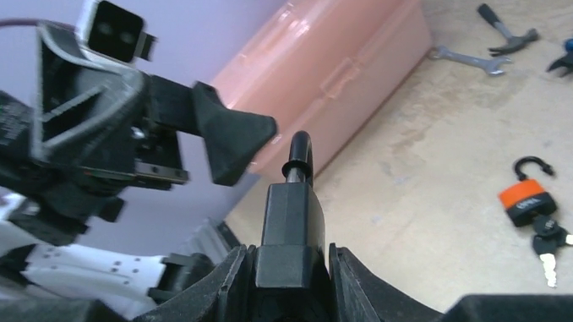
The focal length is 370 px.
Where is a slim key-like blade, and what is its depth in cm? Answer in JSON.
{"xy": [548, 259], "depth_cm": 36.0}
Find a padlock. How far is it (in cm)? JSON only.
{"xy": [528, 202], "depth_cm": 38.3}
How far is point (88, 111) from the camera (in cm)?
20.8
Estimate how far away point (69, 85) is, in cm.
22.6
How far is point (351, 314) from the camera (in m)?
0.097
